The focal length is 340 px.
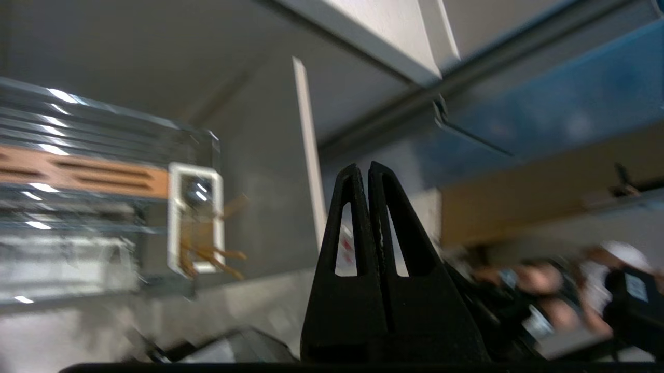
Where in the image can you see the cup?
[196, 264]

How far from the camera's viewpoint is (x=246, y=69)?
1.700ft

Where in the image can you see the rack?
(78, 129)
